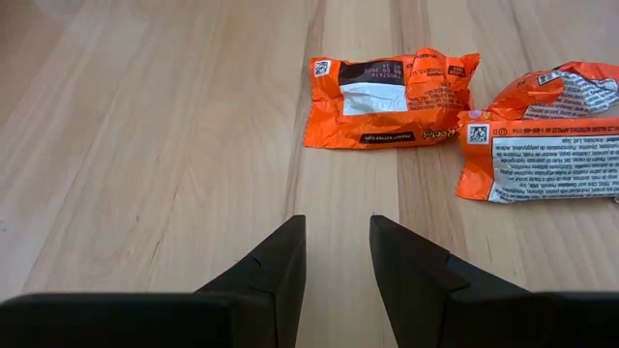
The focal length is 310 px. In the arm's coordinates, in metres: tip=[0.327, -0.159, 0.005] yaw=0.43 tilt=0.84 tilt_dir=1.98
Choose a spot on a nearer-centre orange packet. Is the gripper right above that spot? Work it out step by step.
Nearer-centre orange packet: at (391, 99)
Going straight down, the gripper lands at: (337, 244)
Offset right in the image ≈ 0.024 m
Offset up in the image ≈ 0.059 m
Image right, in the arm's axes = (cos(yaw), sin(yaw)) = (cos(0.43), sin(0.43)) = (0.909, 0.417)
Image up, in the arm's axes = (-sin(yaw), cos(yaw)) = (-0.417, 0.909)
Move = offset right × image right + offset up × image up = 0.024 × (0.909, 0.417) + 0.059 × (-0.417, 0.909) = (-0.003, 0.064) m
Goal = tip + move = (0.327, -0.159) + (-0.003, 0.064) = (0.324, -0.095) m
Length of the move = √((-0.003)² + 0.064²) = 0.064 m
Lined up (within 0.02 m)? 0.064 ≥ 0.02, so no
